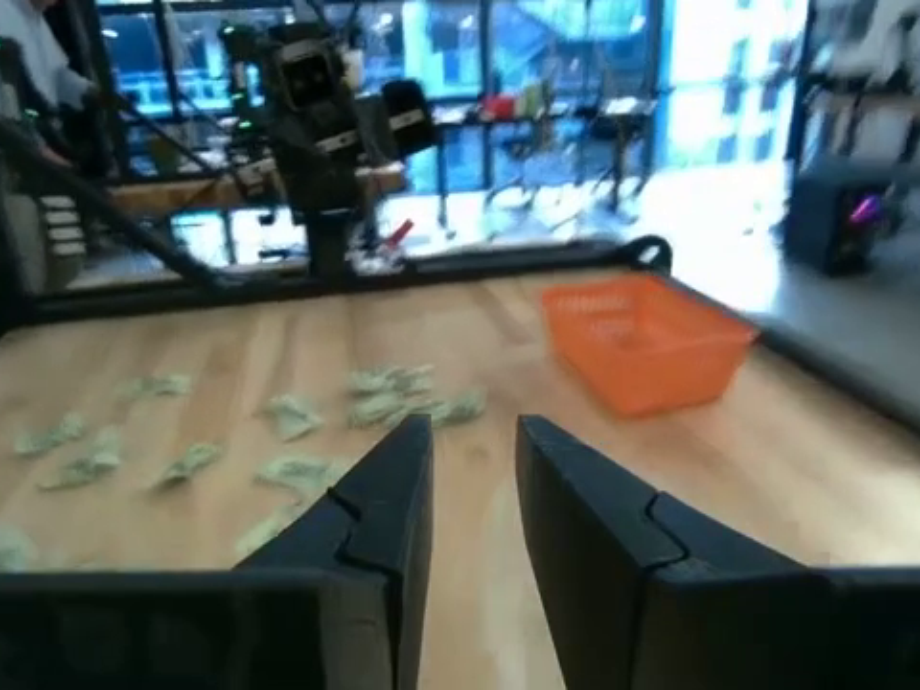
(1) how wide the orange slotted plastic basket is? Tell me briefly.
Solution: About 15.8 cm.
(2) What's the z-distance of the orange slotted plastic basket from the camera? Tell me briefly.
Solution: 43.3 cm, roughly.
